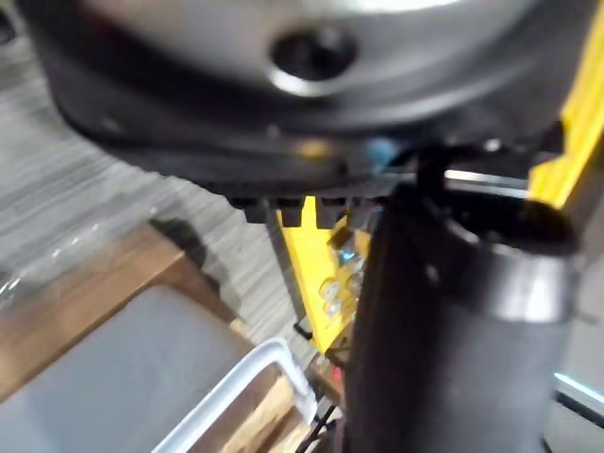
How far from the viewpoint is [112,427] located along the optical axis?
0.406m

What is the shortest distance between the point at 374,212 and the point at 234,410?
470mm

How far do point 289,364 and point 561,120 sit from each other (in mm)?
484

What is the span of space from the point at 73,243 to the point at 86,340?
255 millimetres

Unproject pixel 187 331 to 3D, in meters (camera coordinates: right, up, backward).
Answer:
(-0.221, -0.157, -0.490)

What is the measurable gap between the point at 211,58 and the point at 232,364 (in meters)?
0.445

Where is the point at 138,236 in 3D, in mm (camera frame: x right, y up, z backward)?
(-419, 11, -669)

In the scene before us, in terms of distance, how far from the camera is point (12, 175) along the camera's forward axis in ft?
1.745

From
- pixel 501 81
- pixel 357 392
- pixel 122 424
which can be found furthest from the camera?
pixel 122 424

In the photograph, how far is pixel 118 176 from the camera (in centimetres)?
67.6

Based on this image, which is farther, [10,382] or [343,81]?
[10,382]

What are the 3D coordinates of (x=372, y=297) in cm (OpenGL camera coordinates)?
(1.3, -1.2, -6.2)

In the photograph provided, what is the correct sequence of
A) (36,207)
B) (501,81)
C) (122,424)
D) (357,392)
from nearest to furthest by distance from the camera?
(501,81), (357,392), (122,424), (36,207)

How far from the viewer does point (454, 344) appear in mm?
44

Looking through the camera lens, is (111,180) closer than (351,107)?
No

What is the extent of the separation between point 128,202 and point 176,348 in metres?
0.447

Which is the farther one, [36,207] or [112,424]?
[36,207]

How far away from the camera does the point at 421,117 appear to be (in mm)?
45

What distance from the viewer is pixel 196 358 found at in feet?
1.454

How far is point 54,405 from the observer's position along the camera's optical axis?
0.465 metres

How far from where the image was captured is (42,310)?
23.15 inches

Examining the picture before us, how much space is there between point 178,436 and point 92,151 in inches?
23.63

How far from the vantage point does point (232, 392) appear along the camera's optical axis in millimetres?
388
